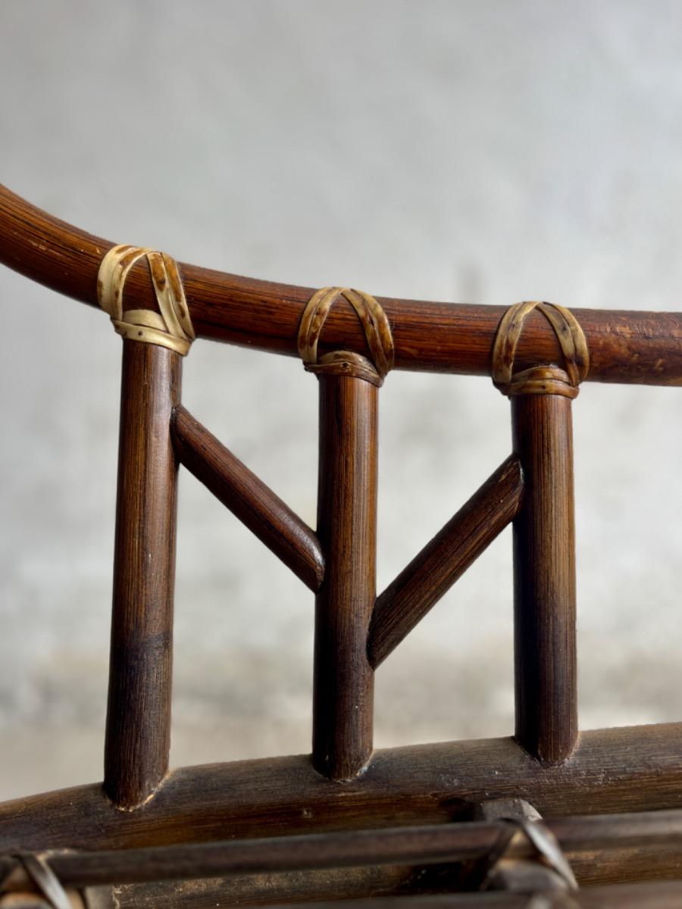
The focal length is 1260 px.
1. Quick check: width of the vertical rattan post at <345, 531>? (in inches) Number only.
0.8
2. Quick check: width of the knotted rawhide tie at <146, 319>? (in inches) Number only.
1.2
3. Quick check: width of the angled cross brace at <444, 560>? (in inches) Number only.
0.7
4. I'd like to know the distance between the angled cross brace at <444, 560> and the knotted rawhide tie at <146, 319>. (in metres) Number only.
0.140
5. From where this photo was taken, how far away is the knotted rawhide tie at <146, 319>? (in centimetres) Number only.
45.6
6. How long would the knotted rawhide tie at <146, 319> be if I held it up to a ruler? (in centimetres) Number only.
4.6
